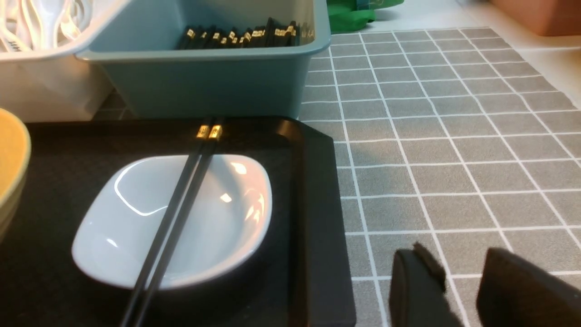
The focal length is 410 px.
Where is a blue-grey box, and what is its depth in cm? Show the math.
Pixel: (204, 86)
Endpoints: (80, 59), (310, 59)
Size in pixels = 310 − 80 = 230 px
Real size ≈ 19.8 cm
Depth = focal length × real size / size in pixels = 410 × 19.8 / 230 = 35.3 cm
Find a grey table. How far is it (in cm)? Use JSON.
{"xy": [454, 136], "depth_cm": 41.3}
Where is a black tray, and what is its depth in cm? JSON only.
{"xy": [317, 205], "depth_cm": 29.1}
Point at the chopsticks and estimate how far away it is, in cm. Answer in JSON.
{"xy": [181, 205], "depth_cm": 29.8}
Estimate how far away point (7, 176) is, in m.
0.25
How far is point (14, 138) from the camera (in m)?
0.26
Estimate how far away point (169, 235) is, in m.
0.28
